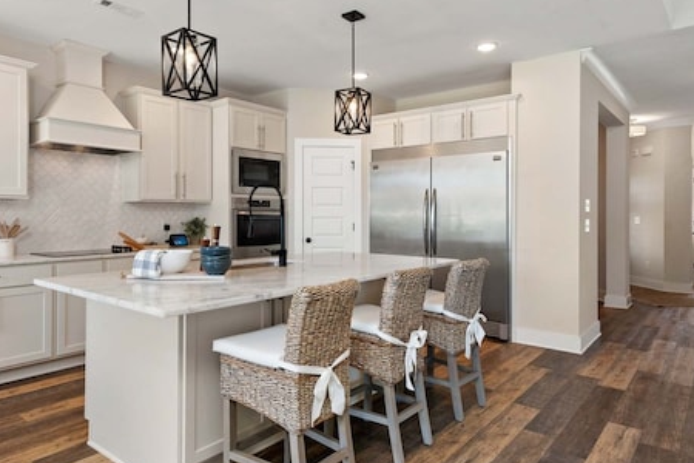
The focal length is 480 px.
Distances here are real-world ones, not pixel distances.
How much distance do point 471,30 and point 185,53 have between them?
2.34 m

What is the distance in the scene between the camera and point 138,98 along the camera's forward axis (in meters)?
4.43

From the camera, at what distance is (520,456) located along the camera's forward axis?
8.04 ft

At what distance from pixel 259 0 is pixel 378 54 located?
140 cm

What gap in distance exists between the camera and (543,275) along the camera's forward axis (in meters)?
4.42

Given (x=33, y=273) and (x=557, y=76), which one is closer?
(x=33, y=273)

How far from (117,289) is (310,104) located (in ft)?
12.7

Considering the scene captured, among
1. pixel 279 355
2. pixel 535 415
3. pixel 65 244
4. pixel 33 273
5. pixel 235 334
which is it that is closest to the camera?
pixel 279 355

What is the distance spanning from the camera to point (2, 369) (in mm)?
3403

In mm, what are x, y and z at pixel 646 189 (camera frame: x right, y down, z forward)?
(4743, -679, 7701)

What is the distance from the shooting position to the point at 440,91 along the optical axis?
5.63 metres

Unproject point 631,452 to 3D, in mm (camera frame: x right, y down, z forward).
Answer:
(1433, 1113, 2486)

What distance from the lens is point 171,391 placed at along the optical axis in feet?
6.72

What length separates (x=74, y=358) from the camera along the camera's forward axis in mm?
3850

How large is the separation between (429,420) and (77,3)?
3.49 metres

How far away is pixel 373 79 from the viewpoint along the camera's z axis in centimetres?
510

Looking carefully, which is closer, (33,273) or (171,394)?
(171,394)

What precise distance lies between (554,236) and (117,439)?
369cm

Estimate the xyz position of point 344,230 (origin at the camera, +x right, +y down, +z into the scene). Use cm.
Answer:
(-3, -1, 549)

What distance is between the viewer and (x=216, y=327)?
7.19 ft

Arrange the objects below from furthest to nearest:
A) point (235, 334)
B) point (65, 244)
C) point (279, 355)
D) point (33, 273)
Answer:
point (65, 244) > point (33, 273) > point (235, 334) > point (279, 355)

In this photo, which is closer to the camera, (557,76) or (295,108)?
(557,76)

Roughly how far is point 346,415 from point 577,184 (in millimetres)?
3170
